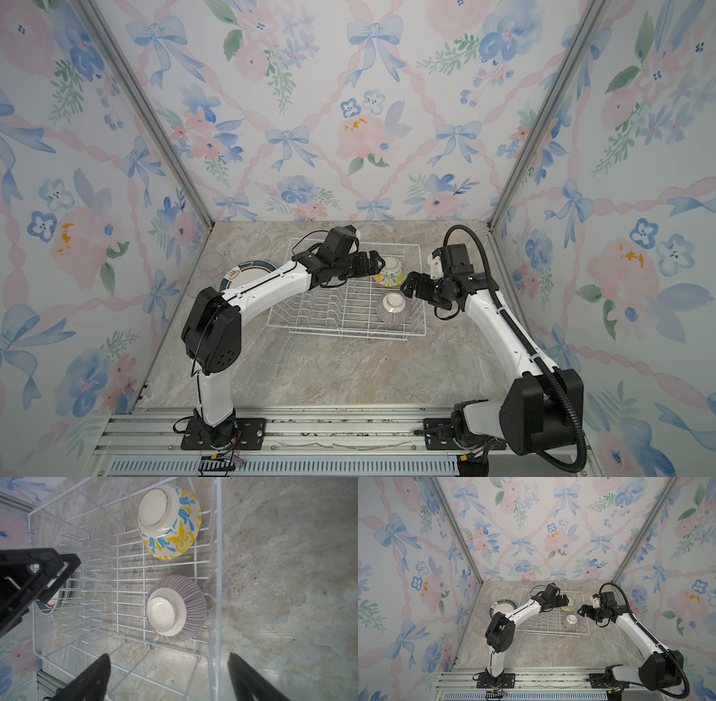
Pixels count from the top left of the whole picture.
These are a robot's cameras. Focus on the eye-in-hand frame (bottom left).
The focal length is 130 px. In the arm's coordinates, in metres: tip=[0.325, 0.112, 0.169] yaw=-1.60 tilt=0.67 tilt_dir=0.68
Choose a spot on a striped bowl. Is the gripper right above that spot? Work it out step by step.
Striped bowl: pixel (175, 608)
Where the gripper would land: (200, 625)
Gap right in the picture ≈ -0.026 m
Gap up in the picture ≈ 0.026 m
Picture right, in the arm's axes = (cos(yaw), sin(yaw)) = (cos(-1.60), sin(-1.60)) = (-0.029, -1.000)
Picture up, in the arm's axes = (-sin(yaw), cos(yaw)) = (1.000, -0.029)
Move = gap right × picture right + gap up × picture up = -0.026 × (-0.029, -1.000) + 0.026 × (1.000, -0.029) = (0.027, 0.025) m
Goal = tip + move = (0.325, 0.112) + (0.027, 0.025) = (0.352, 0.137) m
Length of the move = √(0.027² + 0.025²) = 0.037 m
Lined up (within 0.02 m)? 0.037 ≥ 0.02, so no
